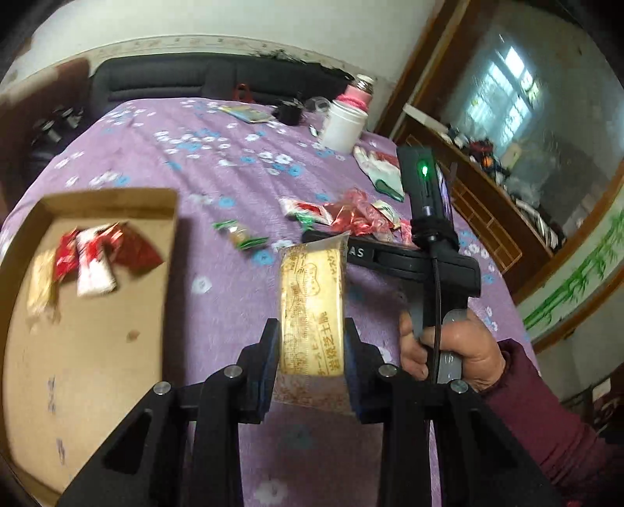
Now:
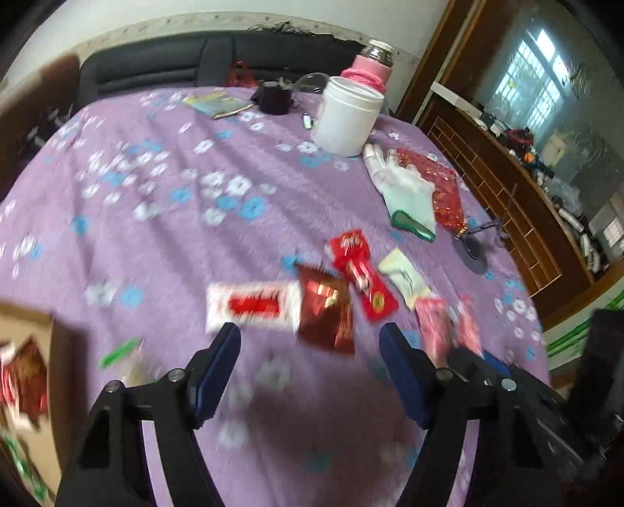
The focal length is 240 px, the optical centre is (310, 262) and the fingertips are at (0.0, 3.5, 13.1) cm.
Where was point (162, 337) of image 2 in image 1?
[252, 221]
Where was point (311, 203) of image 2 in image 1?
[327, 173]
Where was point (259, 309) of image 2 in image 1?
[312, 210]
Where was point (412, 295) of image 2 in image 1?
[394, 220]
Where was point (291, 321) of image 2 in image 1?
[327, 220]
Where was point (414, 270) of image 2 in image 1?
[393, 210]
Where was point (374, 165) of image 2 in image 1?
[361, 158]
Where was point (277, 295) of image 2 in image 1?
[318, 208]
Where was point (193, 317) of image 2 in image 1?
[272, 213]
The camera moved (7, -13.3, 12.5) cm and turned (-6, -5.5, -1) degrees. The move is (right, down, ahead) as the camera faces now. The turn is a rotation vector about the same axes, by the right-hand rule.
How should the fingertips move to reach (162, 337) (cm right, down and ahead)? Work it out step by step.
Match in image 1: (252, 221)
Lens distortion: too large to triangulate
Depth: about 14.6 cm
Right of the camera: about -10.9 cm
Down from the camera: about 5.6 cm
From the fingertips = (right, down, depth) - fingertips = (-10.9, 5.6, 14.6) - (0.0, 3.5, 13.1) = (-10.9, 2.1, 1.5) cm
Between the fingers? no
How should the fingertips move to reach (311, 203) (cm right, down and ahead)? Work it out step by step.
Match in image 1: (327, 173)
Lens distortion: too large to triangulate
Depth: about 25.2 cm
Right of the camera = (x - centre x) * depth / focal length = (311 - 310) * 25.2 / 240 = 0.1 cm
Down from the camera = (y - centre y) * depth / focal length = (203 - 262) * 25.2 / 240 = -6.2 cm
From the fingertips = (right, down, depth) - fingertips = (0.1, -6.2, 25.2) - (0.0, 3.5, 13.1) = (0.1, -9.7, 12.1) cm
Between the fingers? no
